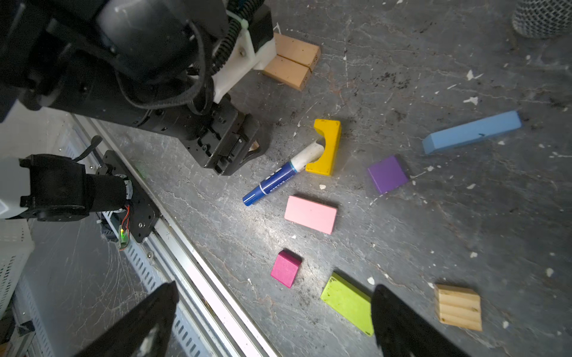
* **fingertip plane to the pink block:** 0.13m
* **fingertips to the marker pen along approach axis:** 0.17m
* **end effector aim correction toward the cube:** Right 0.17m, then down 0.09m
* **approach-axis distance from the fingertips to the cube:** 0.05m
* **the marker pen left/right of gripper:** Right
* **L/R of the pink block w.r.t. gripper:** Right
